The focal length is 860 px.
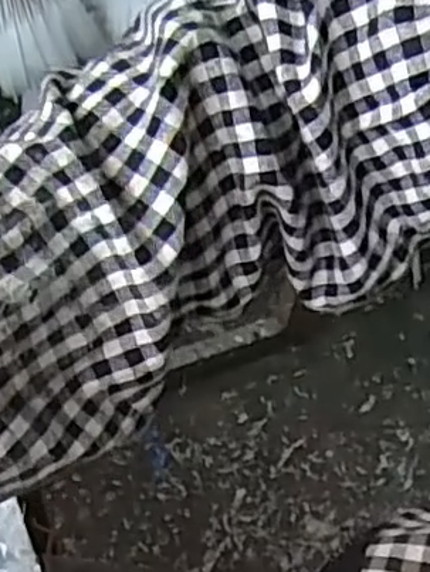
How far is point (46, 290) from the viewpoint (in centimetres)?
24.8

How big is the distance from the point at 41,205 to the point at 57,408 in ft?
0.202

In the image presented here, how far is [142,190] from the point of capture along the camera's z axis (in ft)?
0.868

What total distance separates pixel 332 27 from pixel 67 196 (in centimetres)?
10.0

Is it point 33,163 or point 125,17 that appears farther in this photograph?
point 125,17

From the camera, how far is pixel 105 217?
0.253 meters

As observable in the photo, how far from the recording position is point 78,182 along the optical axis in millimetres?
251

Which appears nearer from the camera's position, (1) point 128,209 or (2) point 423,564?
(1) point 128,209

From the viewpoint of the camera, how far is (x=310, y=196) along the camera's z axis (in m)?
0.319

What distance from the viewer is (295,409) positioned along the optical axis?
3.990 feet

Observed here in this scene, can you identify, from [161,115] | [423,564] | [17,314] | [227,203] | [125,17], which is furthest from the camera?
[125,17]

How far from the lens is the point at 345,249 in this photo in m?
0.307

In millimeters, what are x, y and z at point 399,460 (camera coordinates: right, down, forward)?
(251, 239, 1182)

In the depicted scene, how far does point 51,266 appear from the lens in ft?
0.825

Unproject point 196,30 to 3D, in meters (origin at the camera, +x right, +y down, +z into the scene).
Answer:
(-0.006, -0.075, 0.272)

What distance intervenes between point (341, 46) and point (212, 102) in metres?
0.045

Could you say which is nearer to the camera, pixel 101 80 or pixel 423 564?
pixel 101 80

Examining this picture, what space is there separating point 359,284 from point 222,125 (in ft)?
0.256

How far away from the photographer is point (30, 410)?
251 millimetres

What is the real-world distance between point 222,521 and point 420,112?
2.939ft

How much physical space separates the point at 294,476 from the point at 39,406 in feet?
3.078

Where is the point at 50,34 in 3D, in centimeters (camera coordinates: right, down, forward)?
(-14.3, -21.4, 76.9)

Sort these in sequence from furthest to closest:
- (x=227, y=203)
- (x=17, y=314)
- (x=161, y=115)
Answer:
(x=227, y=203) > (x=161, y=115) > (x=17, y=314)
